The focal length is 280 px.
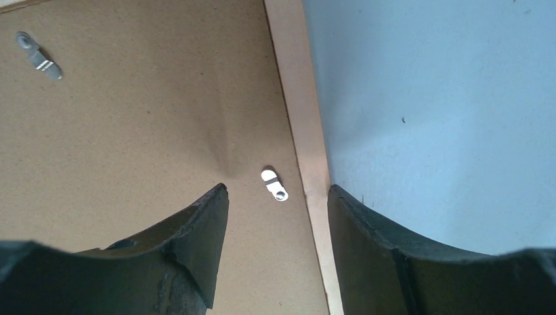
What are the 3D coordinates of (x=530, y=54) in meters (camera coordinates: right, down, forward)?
(0.123, -0.051, 0.138)

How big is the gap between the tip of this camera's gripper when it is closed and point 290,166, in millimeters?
19

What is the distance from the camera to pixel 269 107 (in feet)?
0.481

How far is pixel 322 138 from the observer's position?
0.139 meters

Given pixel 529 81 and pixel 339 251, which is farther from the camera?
pixel 529 81

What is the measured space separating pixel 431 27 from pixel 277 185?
0.112 metres

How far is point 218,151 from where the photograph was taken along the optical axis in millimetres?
160

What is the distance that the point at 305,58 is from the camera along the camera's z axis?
122mm

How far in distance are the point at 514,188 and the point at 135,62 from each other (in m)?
0.230

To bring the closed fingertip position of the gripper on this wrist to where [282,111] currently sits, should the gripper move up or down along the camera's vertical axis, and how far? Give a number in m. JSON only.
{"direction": "up", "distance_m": 0.041}

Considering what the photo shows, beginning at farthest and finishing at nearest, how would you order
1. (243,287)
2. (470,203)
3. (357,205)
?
(243,287), (470,203), (357,205)

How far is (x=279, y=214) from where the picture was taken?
17.8 cm

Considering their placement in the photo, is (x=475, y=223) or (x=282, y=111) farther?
(x=475, y=223)

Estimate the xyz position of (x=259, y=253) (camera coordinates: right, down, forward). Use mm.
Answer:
(-14, 66, 195)

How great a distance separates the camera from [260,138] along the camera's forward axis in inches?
6.12

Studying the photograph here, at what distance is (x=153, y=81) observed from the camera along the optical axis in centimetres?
14.1

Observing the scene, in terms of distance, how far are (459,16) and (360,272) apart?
125mm

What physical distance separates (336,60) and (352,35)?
0.043 feet

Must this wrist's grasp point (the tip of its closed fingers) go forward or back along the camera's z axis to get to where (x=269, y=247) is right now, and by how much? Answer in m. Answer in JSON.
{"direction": "forward", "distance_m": 0.042}

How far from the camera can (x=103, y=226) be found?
184 millimetres

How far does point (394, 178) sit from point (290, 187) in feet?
0.208

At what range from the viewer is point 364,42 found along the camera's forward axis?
13.6 cm

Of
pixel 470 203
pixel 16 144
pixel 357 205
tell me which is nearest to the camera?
pixel 357 205

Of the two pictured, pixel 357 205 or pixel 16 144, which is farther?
pixel 16 144

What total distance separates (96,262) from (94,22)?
0.429ft

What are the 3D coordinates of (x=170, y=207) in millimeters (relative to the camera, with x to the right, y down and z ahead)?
(-69, 31, 176)

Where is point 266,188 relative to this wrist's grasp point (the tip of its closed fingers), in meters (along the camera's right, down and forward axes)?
(-0.007, 0.001, 0.019)
